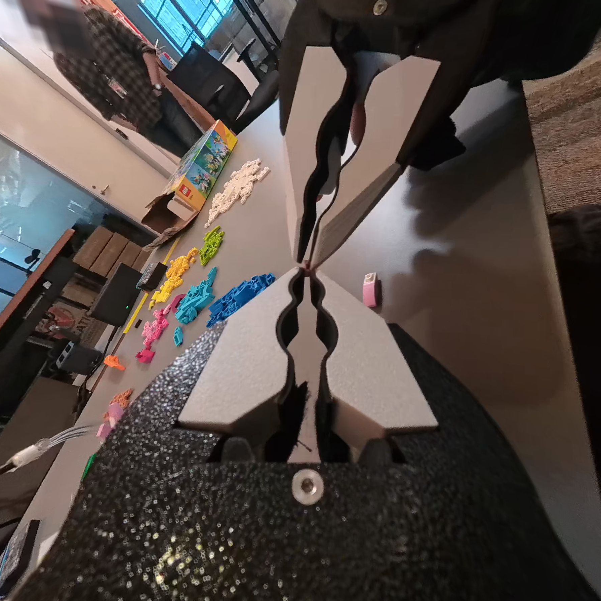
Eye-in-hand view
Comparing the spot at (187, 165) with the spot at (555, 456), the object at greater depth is the spot at (187, 165).
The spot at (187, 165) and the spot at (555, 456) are 0.71 meters apart.
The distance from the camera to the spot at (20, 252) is 3.02 meters.
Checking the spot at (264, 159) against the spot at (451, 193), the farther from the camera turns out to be the spot at (264, 159).
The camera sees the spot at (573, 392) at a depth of 0.10 meters.
